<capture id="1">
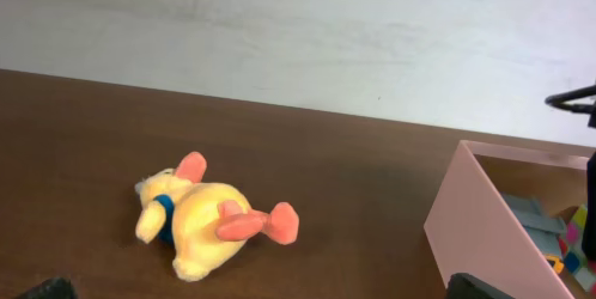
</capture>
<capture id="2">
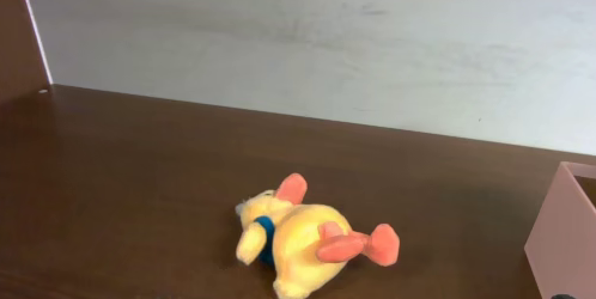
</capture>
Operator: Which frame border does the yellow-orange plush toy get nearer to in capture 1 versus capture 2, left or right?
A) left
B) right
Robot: A) left
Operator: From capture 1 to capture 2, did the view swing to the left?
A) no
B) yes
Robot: B) yes
